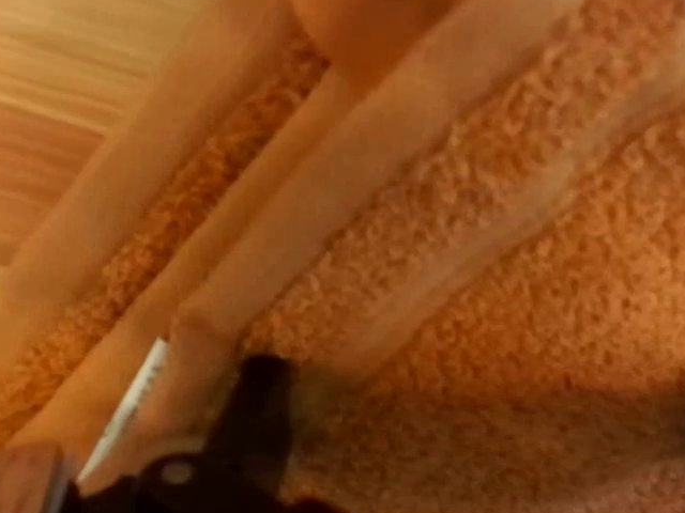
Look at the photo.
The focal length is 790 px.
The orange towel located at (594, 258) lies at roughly 13.9 cm from the camera.
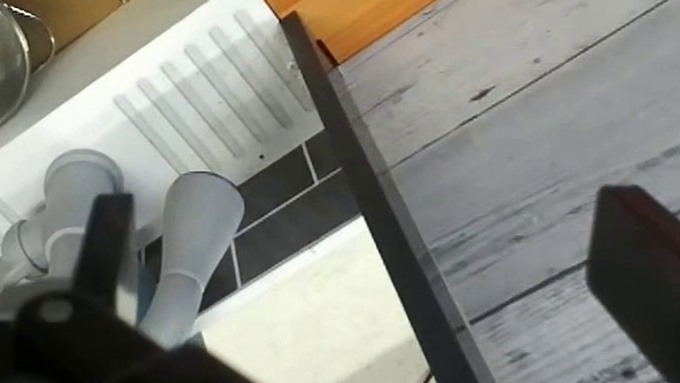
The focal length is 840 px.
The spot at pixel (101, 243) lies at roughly 13.2 cm from the camera.
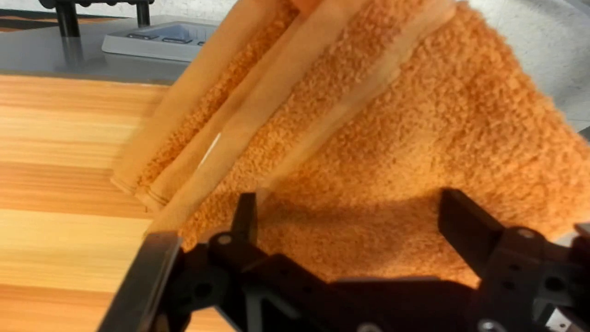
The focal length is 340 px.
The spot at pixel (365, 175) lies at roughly 14.7 cm from the camera.
